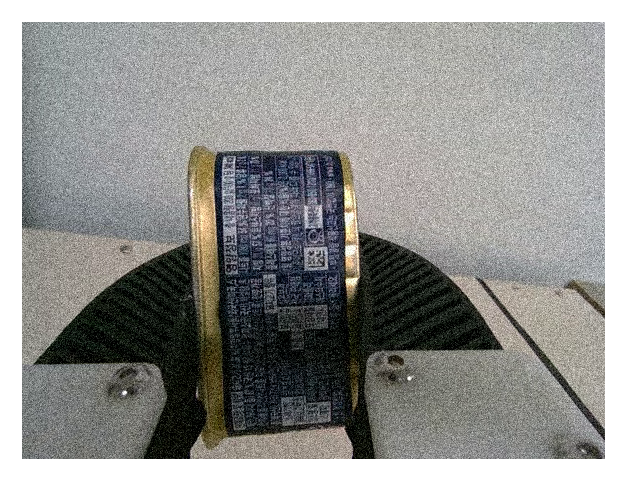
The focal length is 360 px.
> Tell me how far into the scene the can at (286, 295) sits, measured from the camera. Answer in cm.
10.0 cm
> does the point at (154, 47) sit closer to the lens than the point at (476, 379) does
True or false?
false
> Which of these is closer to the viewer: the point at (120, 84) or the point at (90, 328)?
the point at (90, 328)
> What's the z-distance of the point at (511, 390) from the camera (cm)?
6.4 cm
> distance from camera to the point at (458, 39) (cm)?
44.7 cm
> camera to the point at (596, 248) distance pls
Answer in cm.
77.8 cm
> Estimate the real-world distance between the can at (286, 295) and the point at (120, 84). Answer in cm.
38.4 cm
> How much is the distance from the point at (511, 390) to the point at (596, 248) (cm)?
92.6 cm
